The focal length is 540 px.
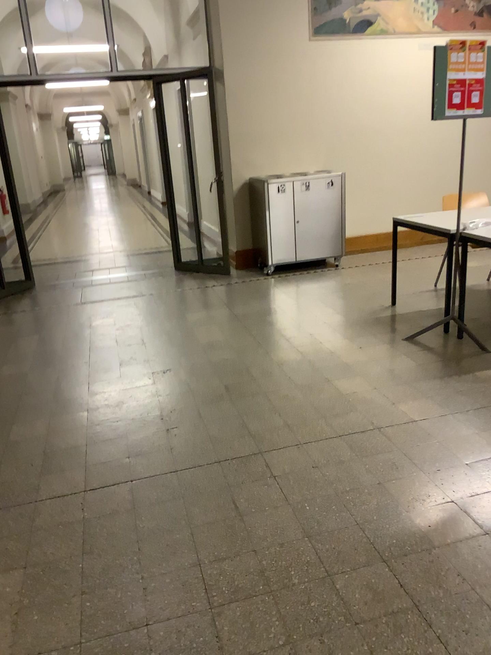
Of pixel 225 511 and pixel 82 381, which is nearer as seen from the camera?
pixel 225 511

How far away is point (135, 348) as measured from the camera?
13.0 feet

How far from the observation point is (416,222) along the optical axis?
390 centimetres

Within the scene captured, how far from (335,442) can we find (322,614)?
0.98 metres

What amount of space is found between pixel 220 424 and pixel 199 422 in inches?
4.7

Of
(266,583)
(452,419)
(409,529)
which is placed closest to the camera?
(266,583)

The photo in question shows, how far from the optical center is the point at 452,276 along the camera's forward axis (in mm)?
3584

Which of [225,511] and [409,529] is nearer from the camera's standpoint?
[409,529]

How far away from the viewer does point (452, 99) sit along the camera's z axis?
330 centimetres

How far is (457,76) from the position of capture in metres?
3.27

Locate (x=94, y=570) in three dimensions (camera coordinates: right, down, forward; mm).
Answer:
(-522, 872, 1900)

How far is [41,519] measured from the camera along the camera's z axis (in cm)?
219

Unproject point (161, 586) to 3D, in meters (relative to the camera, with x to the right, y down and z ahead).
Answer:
(-0.28, 0.88, 1.81)

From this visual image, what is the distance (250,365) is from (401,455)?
1.32 m

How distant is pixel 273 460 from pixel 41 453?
1156 millimetres

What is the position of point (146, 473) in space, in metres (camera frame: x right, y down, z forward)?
(-0.44, 0.69, 2.45)

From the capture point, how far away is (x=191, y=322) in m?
4.44

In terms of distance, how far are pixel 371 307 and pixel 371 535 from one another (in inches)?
108

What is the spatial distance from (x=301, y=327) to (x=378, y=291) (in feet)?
3.74

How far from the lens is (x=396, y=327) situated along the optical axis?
398cm

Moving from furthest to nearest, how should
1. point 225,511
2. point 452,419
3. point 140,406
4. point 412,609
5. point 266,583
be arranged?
point 140,406 > point 452,419 > point 225,511 > point 266,583 > point 412,609

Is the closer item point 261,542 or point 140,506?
point 261,542

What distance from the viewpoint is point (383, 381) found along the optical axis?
3.15m
